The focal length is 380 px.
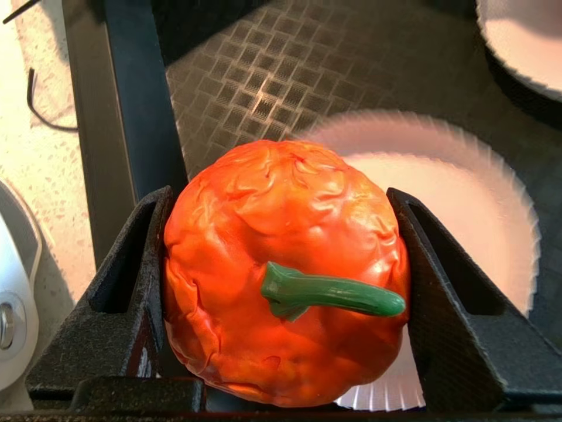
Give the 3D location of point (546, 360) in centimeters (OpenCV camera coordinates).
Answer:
(4.6, 2.6, 7.0)

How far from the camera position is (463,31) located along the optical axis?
0.535ft

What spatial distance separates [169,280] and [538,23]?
0.530 feet

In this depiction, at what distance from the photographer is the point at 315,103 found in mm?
170

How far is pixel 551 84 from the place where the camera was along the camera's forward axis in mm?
142

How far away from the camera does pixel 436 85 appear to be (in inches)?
6.33

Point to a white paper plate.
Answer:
(476,205)

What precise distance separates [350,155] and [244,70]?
66mm

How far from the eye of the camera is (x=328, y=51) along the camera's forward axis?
173 mm

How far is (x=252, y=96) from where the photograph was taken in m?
0.18

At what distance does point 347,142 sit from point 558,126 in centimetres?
7.7

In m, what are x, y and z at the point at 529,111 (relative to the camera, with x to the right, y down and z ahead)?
(0.095, -0.038, 0.152)

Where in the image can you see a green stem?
(330, 295)

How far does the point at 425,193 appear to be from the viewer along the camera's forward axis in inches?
6.08

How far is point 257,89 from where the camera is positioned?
17.7cm
